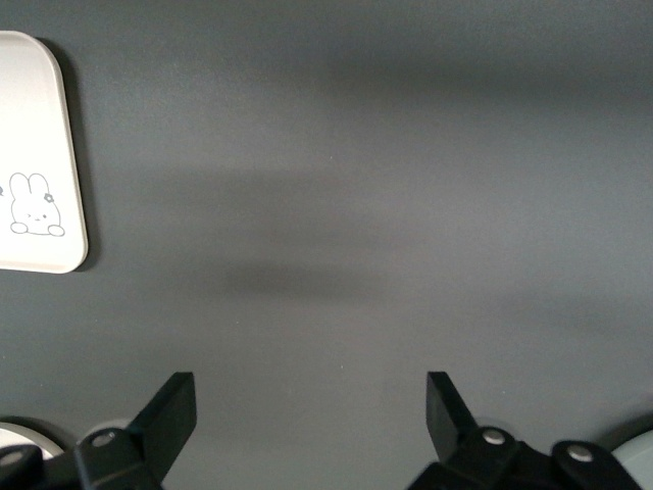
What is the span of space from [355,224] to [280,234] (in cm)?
7.0

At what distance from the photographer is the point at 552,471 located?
0.10 metres

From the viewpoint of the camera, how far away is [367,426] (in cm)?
42.0

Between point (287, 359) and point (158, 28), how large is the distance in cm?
32.4

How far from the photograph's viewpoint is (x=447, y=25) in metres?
0.30

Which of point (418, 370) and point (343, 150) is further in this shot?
point (418, 370)

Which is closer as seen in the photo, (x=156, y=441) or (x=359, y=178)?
(x=156, y=441)

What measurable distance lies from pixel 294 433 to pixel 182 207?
0.27m

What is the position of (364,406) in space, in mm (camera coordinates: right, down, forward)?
(37, 168, 413)

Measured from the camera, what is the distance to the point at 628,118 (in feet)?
0.99

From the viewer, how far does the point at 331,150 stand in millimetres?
337

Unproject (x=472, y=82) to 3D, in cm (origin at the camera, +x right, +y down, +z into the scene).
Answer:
(11.3, -12.9, 30.8)

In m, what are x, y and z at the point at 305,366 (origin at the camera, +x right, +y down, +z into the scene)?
(-0.024, 0.124, 0.406)

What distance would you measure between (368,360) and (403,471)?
145 mm

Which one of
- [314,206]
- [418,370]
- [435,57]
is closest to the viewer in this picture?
[435,57]

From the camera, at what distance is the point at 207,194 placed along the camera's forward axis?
0.36 m

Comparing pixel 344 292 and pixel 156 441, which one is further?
pixel 344 292

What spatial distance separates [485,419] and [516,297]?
137 millimetres

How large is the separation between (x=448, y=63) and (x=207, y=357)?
360 mm

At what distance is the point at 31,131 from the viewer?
363mm

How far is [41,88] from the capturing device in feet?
1.14

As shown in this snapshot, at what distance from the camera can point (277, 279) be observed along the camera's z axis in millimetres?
380

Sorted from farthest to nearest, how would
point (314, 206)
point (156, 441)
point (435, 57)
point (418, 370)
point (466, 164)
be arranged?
point (418, 370) → point (314, 206) → point (466, 164) → point (435, 57) → point (156, 441)
